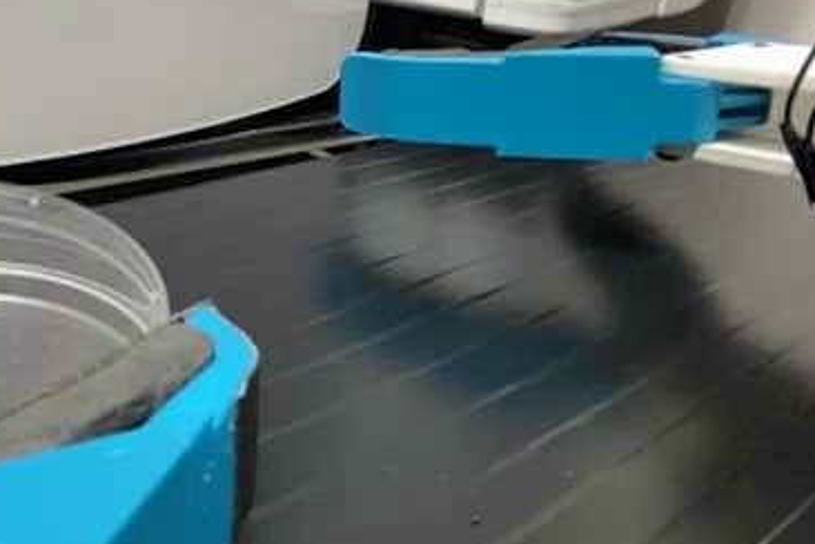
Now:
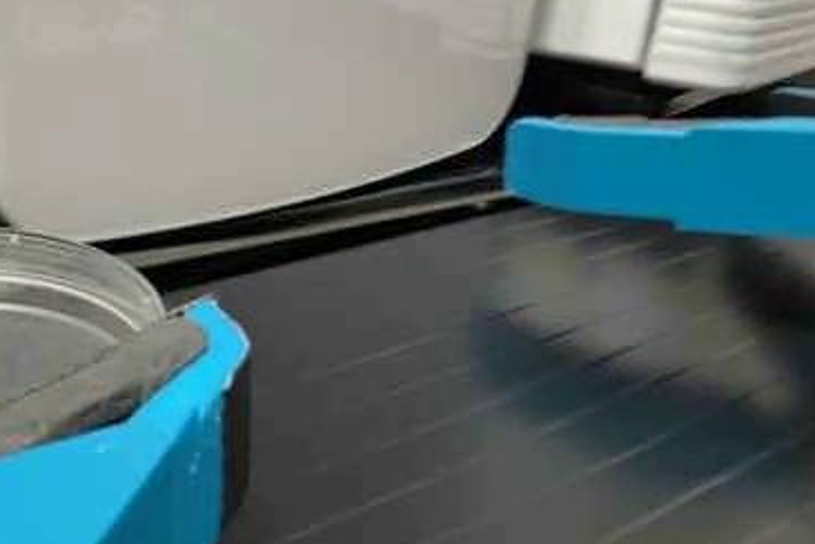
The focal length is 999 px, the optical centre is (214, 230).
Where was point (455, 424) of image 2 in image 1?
[288, 342]
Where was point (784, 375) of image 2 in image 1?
[600, 293]
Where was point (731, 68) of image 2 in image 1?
[563, 14]
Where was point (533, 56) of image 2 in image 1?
[375, 4]
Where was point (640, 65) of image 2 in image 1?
[478, 13]
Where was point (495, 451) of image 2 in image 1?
[325, 364]
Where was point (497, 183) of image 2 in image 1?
[344, 133]
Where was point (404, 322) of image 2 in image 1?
[244, 253]
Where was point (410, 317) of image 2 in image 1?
[251, 248]
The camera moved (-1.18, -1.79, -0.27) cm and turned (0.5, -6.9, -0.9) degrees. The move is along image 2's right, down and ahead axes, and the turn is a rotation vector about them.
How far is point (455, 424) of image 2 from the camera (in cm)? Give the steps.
Same point in image 1: (288, 342)
Lens distortion: small
With the camera's turn undone = (288, 342) rotated by (-0.5, 6.9, 0.9) degrees = (409, 355)
Shift in y = 355 - 424 = -69 px
Pixels from centre = 355 - 230 = 125 px
Depth = (focal length · move down - pixels from centre · move ahead) / shift = (999 · (-1.79) - 125 · (-0.27)) / (-69) = (-1788.21 - (-33.75)) / (-69) = -1754.46 / (-69) = 25.4 cm
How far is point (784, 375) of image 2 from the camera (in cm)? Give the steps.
Same point in image 1: (600, 293)
Lens distortion: small
With the camera's turn undone = (600, 293) rotated by (-0.5, 6.9, 0.9) degrees = (745, 313)
Shift in y = 313 - 375 = -62 px
Pixels from centre = 313 - 230 = 83 px
Depth = (focal length · move down - pixels from centre · move ahead) / shift = (999 · (-1.79) - 83 · (-0.27)) / (-62) = (-1788.21 - (-22.41)) / (-62) = -1765.8 / (-62) = 28.5 cm
